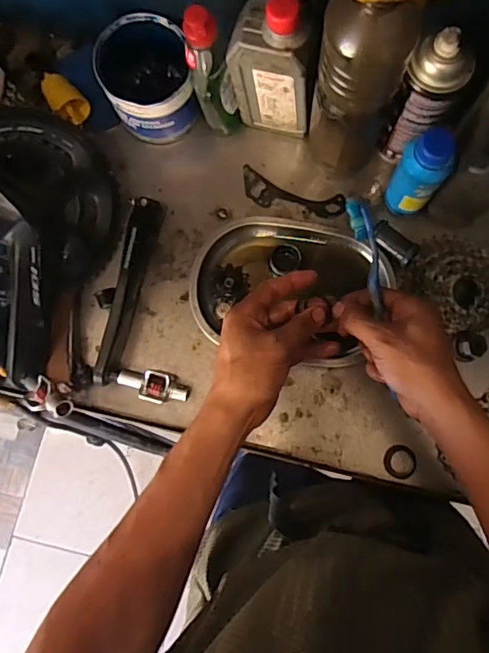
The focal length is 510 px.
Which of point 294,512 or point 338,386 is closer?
point 294,512

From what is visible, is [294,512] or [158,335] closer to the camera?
[294,512]

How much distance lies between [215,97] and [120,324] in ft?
0.86

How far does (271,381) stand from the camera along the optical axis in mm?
430

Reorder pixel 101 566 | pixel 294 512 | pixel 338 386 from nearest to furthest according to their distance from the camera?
pixel 101 566, pixel 294 512, pixel 338 386

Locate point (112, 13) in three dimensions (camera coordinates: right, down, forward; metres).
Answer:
(-0.140, -0.335, 0.540)

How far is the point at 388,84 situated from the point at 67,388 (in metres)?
0.42

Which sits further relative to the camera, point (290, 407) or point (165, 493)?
point (290, 407)

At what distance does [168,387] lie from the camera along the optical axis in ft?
1.80

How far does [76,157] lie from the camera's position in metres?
0.54

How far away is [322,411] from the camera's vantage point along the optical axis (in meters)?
0.56

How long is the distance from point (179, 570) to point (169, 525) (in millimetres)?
37

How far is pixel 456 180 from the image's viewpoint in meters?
0.46

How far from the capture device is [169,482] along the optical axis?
40.7cm

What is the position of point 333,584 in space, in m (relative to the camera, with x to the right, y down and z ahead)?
(0.058, 0.165, 0.330)

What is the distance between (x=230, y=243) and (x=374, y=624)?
15.40 inches

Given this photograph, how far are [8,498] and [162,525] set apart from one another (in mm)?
1239

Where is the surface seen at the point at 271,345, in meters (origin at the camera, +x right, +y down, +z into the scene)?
(0.024, 0.015, 0.427)

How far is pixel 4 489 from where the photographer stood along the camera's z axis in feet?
4.79

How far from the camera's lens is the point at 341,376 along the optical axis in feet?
1.83

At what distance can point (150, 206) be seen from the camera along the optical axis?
23.12 inches

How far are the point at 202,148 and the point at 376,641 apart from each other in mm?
537

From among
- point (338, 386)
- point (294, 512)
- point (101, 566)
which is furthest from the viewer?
point (338, 386)
